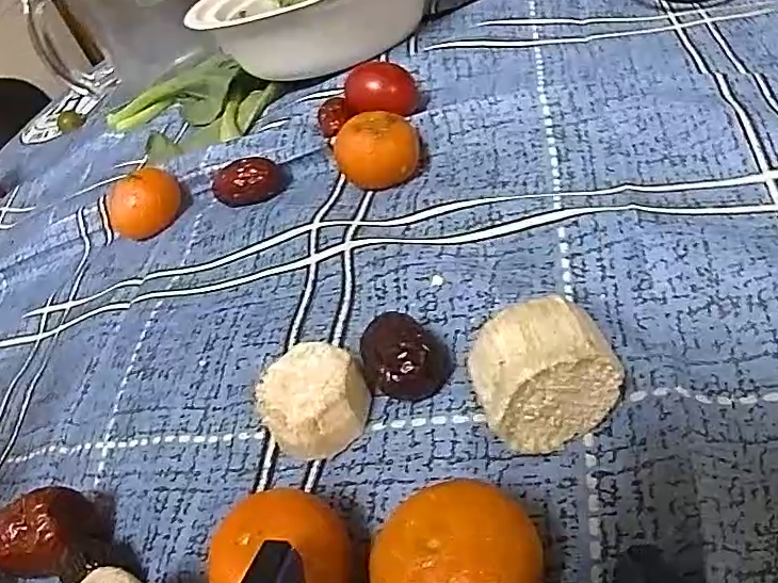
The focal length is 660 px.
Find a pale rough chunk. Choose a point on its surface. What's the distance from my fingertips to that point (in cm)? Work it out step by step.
Where the fingertips would meet: at (459, 565), depth ~ 12.9 cm
Pale rough chunk: at (545, 373), depth ~ 13.3 cm
Forward = object depth - fingertip depth = 13.3 - 12.9 = 0.4 cm
Right of the fingertips ~ 1.7 cm
Down from the fingertips ~ -3.9 cm
Straight-line distance = sqrt(forward**2 + right**2 + down**2) = sqrt(0.4**2 + 1.7**2 + (-3.9)**2) = 4.3 cm
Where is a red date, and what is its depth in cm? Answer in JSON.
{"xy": [248, 180], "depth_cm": 25.5}
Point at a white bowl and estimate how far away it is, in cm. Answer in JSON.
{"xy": [319, 36], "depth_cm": 29.1}
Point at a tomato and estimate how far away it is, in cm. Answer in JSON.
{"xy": [378, 84], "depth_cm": 25.7}
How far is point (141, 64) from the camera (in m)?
0.386
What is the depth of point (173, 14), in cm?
37.0
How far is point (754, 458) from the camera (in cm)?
13.2
